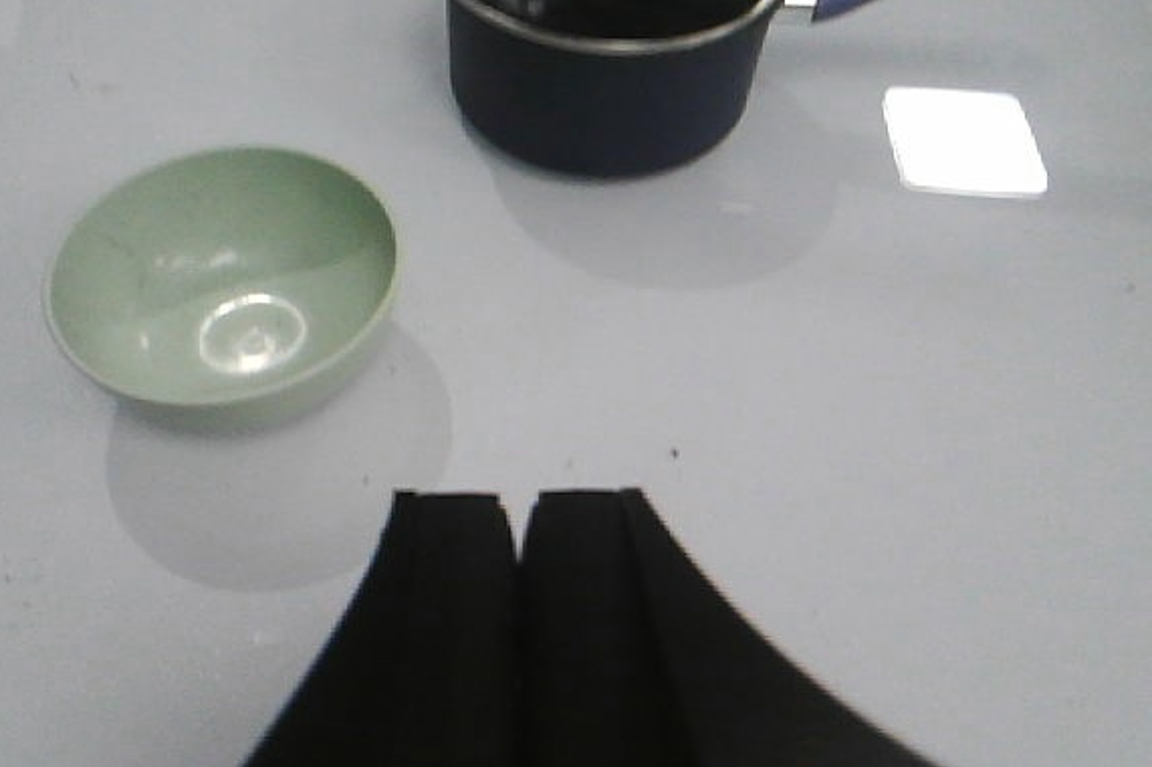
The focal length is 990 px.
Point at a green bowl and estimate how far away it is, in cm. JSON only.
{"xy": [220, 289], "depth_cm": 45.5}
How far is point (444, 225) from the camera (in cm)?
48.2
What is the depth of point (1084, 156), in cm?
52.0
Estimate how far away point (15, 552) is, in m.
0.372
